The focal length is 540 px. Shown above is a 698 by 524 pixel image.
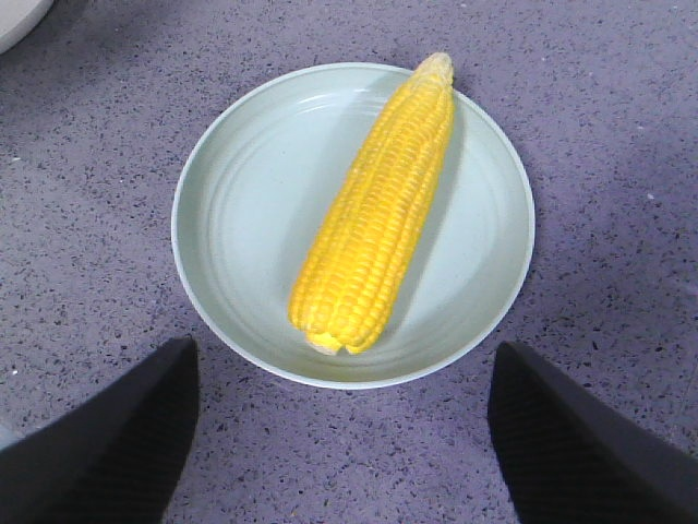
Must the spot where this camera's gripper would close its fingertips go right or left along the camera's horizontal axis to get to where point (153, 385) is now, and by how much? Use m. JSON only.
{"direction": "left", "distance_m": 0.034}

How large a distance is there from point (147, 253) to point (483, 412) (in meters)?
0.206

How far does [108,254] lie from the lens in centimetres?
31.4

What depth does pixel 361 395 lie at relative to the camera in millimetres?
283

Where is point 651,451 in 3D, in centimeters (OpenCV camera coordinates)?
(4.3, 3.0, 7.7)

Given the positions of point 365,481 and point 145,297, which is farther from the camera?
point 145,297

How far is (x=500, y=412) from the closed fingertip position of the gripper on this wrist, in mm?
33

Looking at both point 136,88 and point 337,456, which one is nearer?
point 337,456

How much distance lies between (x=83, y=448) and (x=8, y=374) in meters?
0.262

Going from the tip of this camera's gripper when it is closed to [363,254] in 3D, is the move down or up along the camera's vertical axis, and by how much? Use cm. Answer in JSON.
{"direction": "up", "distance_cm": 2.5}

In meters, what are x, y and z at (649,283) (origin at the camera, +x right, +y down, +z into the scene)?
(0.170, 0.022, 0.307)

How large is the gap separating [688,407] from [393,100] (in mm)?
224

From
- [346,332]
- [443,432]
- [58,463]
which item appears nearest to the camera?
[58,463]

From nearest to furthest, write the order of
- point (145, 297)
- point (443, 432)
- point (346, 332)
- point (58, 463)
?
point (58, 463) → point (346, 332) → point (443, 432) → point (145, 297)

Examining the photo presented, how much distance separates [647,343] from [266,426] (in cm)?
20.8

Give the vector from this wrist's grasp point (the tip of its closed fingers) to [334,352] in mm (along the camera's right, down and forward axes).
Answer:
(-7, 23, 142)

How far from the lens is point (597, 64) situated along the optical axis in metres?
0.366

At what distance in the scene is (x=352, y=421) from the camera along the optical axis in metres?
0.278

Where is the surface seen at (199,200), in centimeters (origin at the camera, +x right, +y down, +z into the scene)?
(-8.5, -2.5, 30.7)

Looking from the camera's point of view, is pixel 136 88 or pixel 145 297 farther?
pixel 136 88

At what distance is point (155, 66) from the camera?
368 mm

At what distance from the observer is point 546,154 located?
339mm

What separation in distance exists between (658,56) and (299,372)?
0.320m

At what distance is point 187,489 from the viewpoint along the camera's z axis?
10.48 inches

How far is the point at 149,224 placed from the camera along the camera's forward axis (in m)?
0.321

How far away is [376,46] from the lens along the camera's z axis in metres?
0.374

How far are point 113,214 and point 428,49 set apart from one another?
0.760 feet
